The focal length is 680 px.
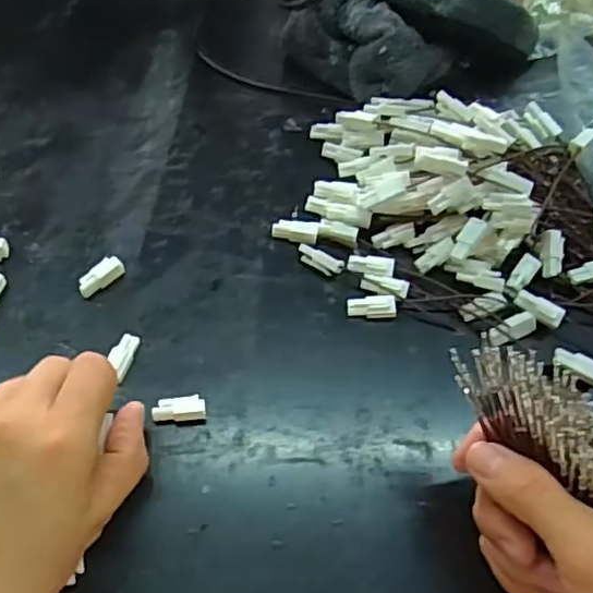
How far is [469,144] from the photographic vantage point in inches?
14.41

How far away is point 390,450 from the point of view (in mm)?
327

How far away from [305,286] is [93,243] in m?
0.120

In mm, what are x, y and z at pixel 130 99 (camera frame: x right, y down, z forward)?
(-107, -127, 436)

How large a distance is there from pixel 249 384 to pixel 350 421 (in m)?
0.053

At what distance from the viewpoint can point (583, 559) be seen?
23.5cm

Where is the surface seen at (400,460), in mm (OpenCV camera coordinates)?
(49, 78, 324)

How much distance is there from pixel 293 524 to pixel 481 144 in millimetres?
218

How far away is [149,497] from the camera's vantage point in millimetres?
307

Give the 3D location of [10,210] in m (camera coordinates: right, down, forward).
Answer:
(-0.164, -0.049, 0.386)

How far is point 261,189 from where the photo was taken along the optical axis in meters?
0.404

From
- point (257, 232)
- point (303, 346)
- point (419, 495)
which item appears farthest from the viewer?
point (257, 232)

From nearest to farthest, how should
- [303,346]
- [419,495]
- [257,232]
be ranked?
[419,495]
[303,346]
[257,232]

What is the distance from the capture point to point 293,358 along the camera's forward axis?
347 millimetres

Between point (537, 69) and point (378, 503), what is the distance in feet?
1.068

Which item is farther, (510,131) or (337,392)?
(510,131)

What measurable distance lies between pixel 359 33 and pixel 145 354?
23.8cm

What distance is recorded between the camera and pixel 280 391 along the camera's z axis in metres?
0.337

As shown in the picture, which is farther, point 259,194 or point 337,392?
point 259,194

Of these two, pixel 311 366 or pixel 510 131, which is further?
pixel 510 131

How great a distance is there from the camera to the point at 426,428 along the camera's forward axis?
0.333 meters

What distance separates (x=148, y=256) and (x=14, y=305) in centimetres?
7.4

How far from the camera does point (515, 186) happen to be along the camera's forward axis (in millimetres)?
364
